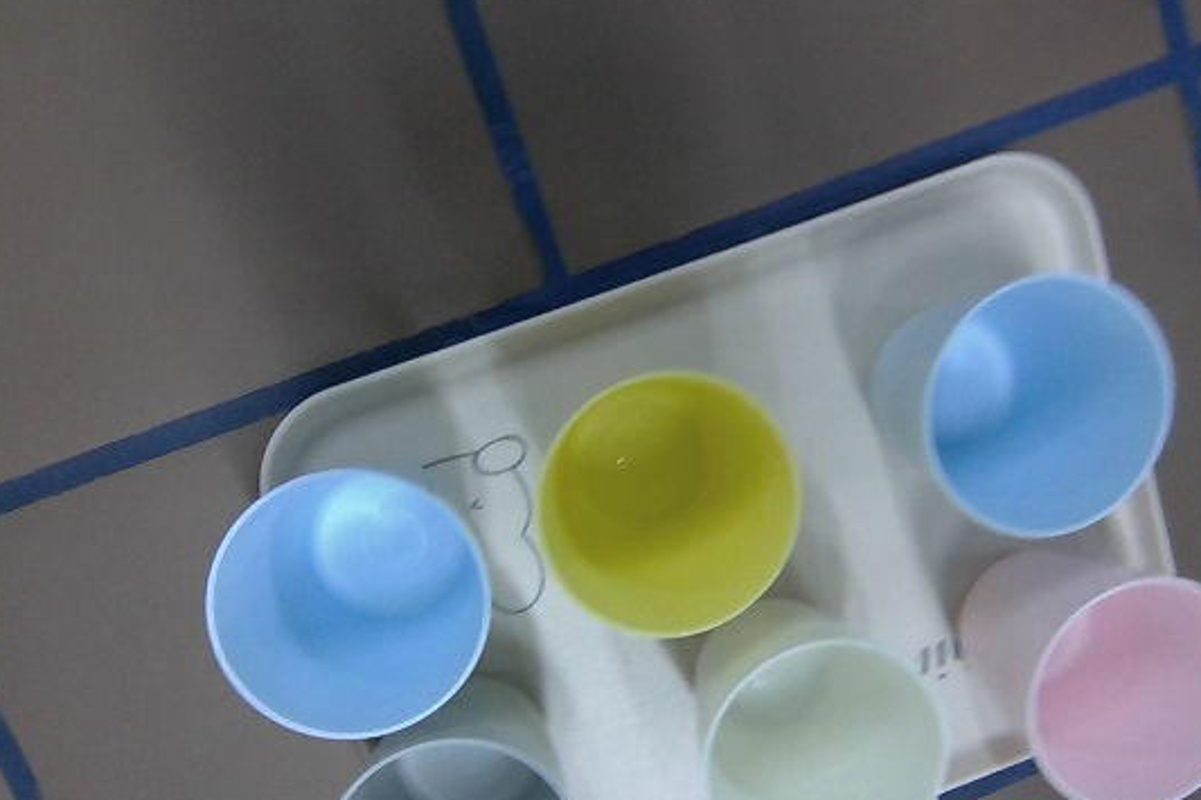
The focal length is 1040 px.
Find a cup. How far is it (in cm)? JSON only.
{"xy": [350, 602], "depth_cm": 36.6}
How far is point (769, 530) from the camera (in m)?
0.311
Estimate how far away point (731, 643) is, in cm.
34.7
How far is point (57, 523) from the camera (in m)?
0.355
